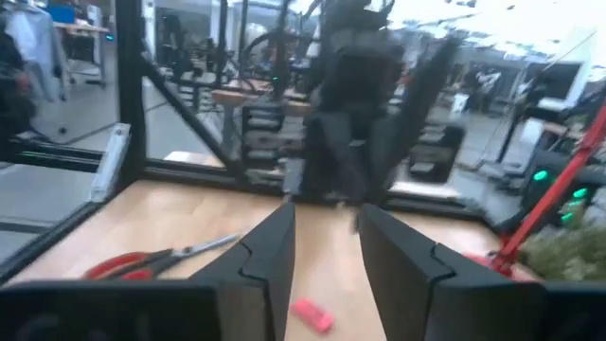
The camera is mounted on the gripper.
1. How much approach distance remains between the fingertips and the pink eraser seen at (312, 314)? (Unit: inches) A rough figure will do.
7 in
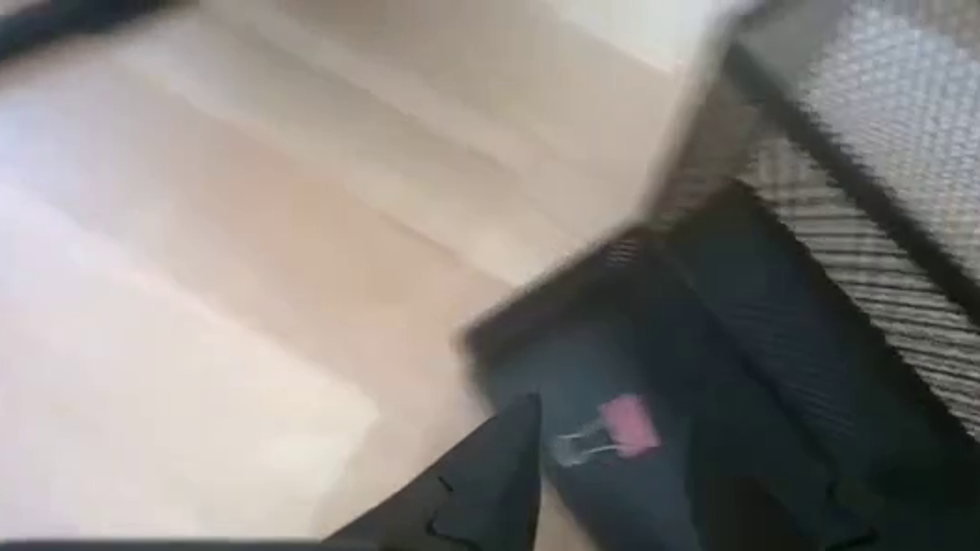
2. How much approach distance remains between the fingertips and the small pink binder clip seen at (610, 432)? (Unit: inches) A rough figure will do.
2 in
